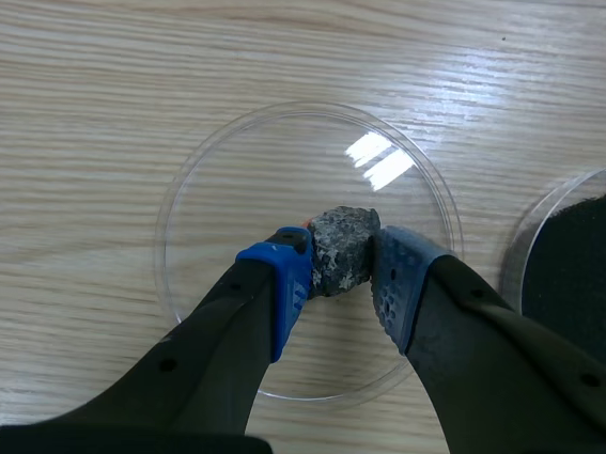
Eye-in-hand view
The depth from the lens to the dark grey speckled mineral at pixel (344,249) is 0.14 m.
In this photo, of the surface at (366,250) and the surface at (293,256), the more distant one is the surface at (366,250).
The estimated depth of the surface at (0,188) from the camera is 0.13 m.
